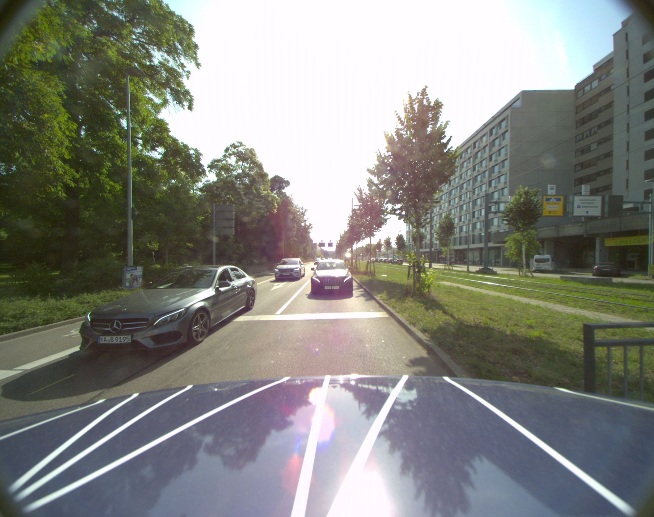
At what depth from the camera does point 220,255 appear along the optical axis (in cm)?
2038

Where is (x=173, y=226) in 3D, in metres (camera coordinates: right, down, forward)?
(-8.45, -1.87, 12.57)

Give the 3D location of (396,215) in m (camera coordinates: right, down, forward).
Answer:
(2.47, -1.64, 8.28)

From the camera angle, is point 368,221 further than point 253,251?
No

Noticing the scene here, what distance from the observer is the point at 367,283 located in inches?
524

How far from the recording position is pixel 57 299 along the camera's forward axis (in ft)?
26.9

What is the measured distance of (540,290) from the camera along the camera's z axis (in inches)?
439

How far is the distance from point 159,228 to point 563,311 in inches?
696

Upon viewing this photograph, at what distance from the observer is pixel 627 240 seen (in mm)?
27271

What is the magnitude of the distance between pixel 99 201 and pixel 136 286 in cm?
382

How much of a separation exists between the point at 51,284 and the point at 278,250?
2876cm

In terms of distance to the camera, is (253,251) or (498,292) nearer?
(498,292)

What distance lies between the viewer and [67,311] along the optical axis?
6140mm

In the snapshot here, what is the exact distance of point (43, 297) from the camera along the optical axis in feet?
26.0

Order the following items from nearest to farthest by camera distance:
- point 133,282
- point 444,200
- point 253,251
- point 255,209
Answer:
point 133,282 < point 255,209 < point 253,251 < point 444,200

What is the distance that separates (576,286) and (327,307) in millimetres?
13919

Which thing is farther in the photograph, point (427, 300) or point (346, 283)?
point (346, 283)

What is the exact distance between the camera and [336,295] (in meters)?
10.3

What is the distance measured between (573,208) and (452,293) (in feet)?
67.6

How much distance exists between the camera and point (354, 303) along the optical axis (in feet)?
27.6

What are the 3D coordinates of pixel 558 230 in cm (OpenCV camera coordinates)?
(3407, -451, 3403)

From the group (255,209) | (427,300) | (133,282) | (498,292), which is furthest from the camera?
(255,209)

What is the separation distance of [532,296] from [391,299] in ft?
21.0
